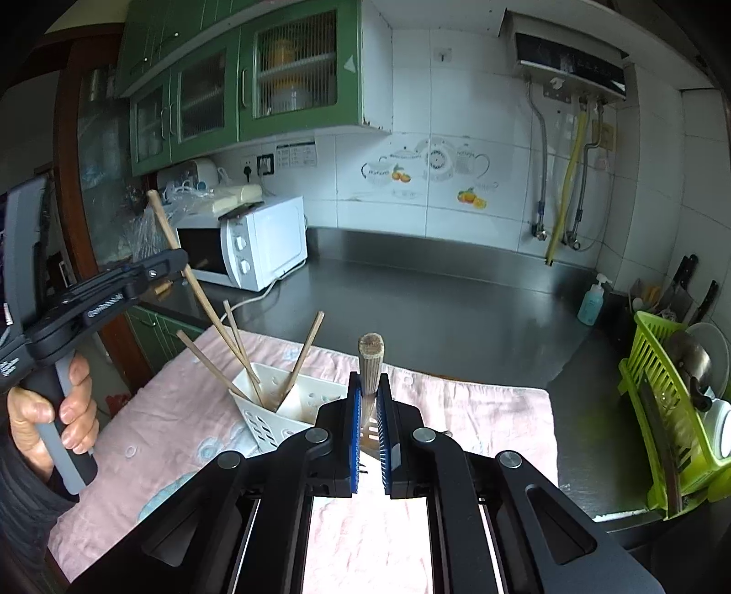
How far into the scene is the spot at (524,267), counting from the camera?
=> around 85.0 cm
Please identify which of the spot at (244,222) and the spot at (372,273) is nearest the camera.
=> the spot at (244,222)
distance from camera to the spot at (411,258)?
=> around 97.9 cm
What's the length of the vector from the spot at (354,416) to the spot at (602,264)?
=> around 103.0 cm
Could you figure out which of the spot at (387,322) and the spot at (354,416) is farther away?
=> the spot at (387,322)
